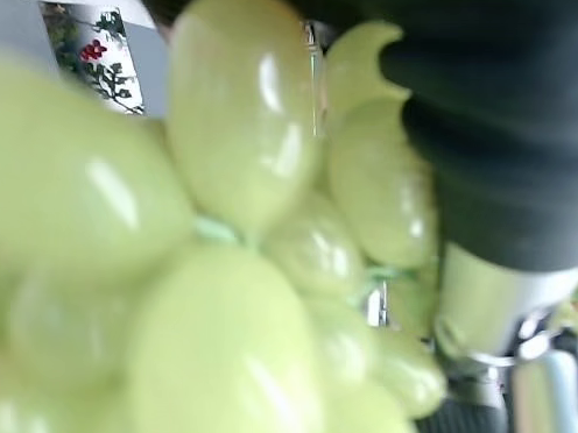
How much is the distance from the spot at (117, 191) to the spot at (37, 113)? In inches, please. Reply in plain English. Answer: Best guess: 0.6 in.
Report the depth value at the spot at (349, 231). In inches, please. Reply in plain English. Answer: Looks like 3.1 in.
Could you estimate how far the spot at (212, 402) is from the camera? In inches, please. Reply in plain English. Answer: I'd estimate 2.4 in.
